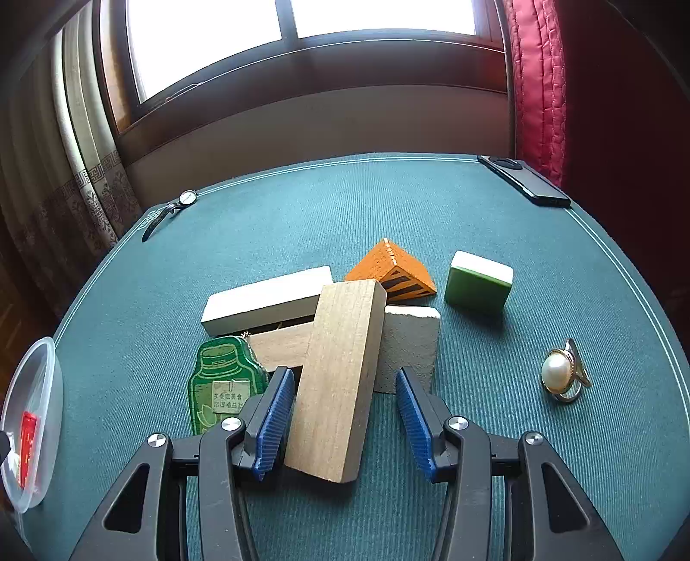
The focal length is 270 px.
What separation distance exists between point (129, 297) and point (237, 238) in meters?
0.148

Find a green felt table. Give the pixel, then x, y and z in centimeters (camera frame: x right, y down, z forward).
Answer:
(474,207), at (13.7, -10.3, 24.8)

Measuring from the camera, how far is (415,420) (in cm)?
8.6

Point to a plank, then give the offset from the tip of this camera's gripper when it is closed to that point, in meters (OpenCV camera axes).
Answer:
[340, 371], offset (-0.004, -0.008, -0.021)

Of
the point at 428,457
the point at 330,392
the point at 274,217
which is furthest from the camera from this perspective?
the point at 274,217

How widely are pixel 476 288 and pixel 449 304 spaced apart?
0.93 inches

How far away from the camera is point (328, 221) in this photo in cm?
25.2

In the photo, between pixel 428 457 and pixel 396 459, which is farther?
pixel 396 459

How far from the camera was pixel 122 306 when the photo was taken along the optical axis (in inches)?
8.58

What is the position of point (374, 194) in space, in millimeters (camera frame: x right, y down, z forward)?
(31, -123, 282)

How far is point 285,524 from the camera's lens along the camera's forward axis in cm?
8.9

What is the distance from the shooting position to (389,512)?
0.294 feet

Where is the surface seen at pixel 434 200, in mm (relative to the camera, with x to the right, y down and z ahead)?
(94, -111, 261)

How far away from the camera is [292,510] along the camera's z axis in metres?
0.094

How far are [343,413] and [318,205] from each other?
0.773 ft

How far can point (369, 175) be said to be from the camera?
1.061 feet

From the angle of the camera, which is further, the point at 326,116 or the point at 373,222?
the point at 326,116

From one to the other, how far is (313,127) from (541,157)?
18.70 inches

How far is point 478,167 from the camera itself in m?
0.336
